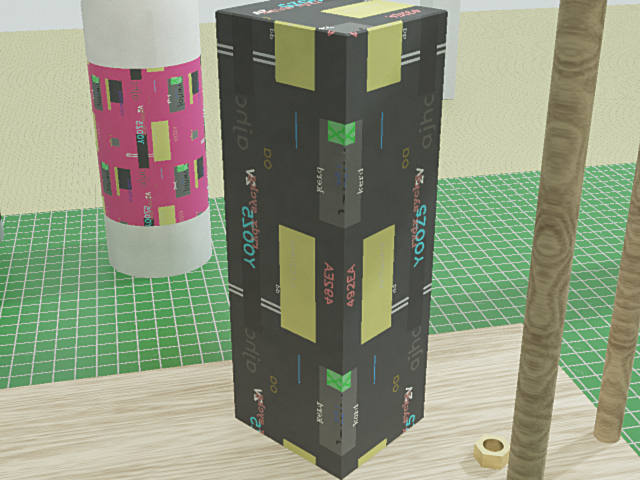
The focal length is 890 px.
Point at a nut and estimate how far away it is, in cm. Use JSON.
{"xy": [491, 451], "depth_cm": 44.8}
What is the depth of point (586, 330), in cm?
56.1
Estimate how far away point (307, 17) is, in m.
0.37
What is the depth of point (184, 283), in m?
0.62
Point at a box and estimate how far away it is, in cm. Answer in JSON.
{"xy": [330, 217], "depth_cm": 37.5}
